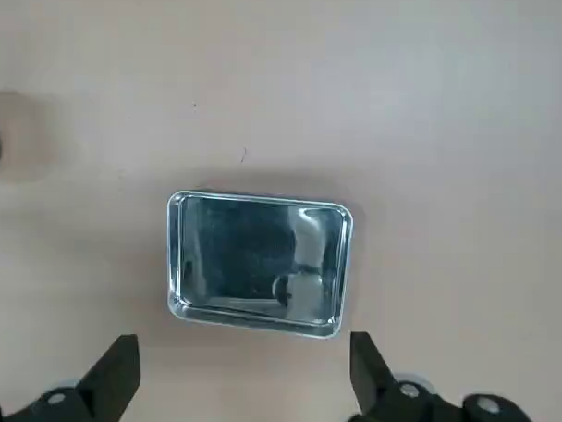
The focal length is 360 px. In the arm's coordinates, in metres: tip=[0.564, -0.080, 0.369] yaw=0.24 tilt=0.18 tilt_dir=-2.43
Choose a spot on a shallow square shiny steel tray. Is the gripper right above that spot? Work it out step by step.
Shallow square shiny steel tray: at (258, 261)
Spot straight below the gripper: (303, 198)
Offset right in the image ≈ -0.067 m
Offset up in the image ≈ -0.097 m
Image right, in the arm's axes = (cos(yaw), sin(yaw)) = (cos(0.24), sin(0.24)) = (0.971, 0.238)
Image up, in the arm's axes = (-sin(yaw), cos(yaw)) = (-0.238, 0.971)
Move = offset right × image right + offset up × image up = -0.067 × (0.971, 0.238) + (-0.097) × (-0.238, 0.971) = (-0.042, -0.110) m
Goal = tip + move = (0.564, -0.080) + (-0.042, -0.110) = (0.522, -0.190) m
Length of the move = √((-0.042)² + (-0.110)²) = 0.118 m
Lined up (within 0.02 m)? 0.118 ≥ 0.02, so no
